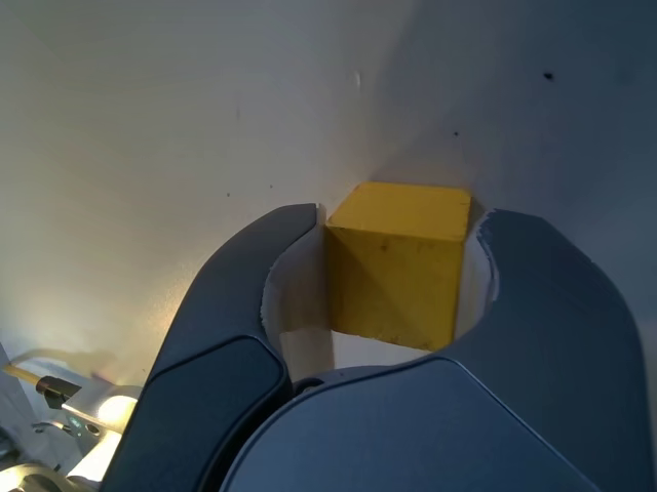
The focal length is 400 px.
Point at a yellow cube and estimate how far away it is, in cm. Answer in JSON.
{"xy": [395, 236], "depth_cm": 10.6}
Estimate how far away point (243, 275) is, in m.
0.088
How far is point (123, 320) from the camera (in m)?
0.253
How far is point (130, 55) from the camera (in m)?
0.160
